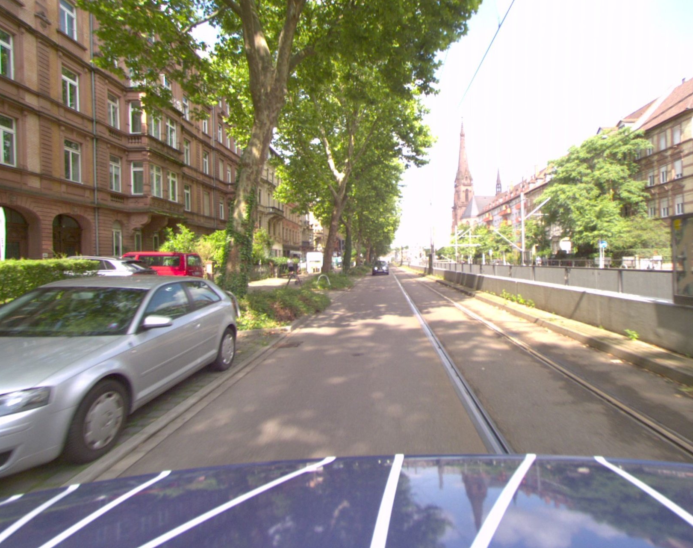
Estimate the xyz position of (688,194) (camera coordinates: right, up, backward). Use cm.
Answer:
(3465, 792, -3450)

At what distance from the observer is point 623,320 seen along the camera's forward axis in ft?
19.0

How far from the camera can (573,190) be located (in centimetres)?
4129

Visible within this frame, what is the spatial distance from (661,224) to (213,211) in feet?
146

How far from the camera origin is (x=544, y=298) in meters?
8.98

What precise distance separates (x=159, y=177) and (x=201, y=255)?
296 inches

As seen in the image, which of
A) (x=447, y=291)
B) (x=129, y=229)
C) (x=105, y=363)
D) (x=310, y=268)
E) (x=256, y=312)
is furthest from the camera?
(x=310, y=268)

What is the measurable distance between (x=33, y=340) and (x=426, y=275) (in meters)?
30.7

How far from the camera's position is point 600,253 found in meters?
42.1

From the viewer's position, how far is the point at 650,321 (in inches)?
200

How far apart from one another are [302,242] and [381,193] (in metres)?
35.8

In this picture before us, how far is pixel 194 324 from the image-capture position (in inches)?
207

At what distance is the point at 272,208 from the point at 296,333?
4540cm

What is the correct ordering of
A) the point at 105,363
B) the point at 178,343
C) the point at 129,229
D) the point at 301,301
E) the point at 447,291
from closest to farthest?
1. the point at 105,363
2. the point at 178,343
3. the point at 301,301
4. the point at 447,291
5. the point at 129,229

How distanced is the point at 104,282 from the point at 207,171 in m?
24.6

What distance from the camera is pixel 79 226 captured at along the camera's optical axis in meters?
23.1

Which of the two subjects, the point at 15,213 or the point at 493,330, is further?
the point at 15,213

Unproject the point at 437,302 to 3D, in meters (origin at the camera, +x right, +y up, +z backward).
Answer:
(3.51, -1.06, -14.27)

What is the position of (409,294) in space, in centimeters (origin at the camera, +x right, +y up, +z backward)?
(320, -100, -1873)

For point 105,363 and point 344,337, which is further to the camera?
point 344,337

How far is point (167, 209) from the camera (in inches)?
1081

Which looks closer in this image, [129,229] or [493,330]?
[493,330]

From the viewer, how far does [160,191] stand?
27.4 meters
